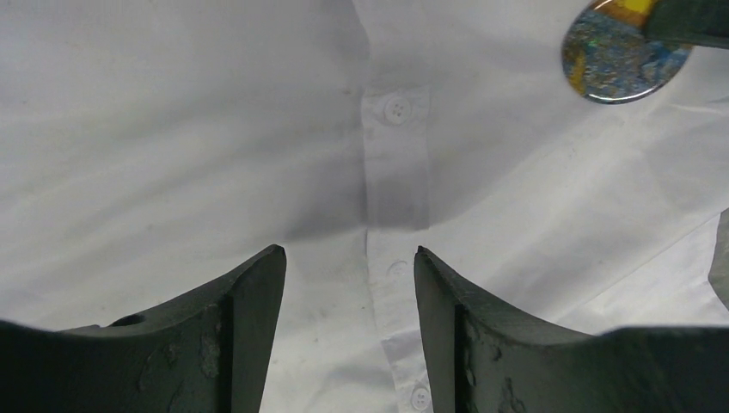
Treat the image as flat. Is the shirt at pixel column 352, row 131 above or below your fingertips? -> above
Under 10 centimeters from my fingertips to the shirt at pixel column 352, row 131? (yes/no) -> yes
